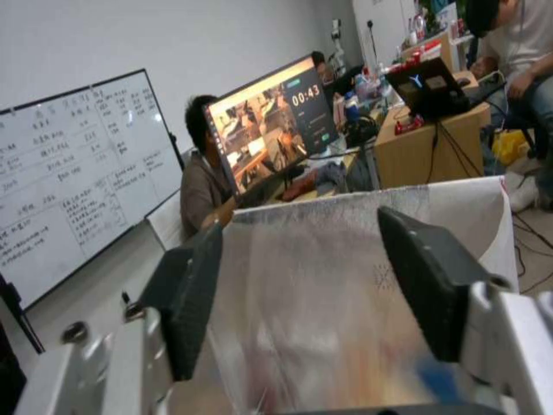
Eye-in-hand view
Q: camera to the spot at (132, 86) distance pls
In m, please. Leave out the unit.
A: 2.37
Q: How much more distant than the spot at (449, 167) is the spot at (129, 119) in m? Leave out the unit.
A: 0.92
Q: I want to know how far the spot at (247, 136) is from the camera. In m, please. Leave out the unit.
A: 1.35
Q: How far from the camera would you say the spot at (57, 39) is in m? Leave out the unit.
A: 2.03
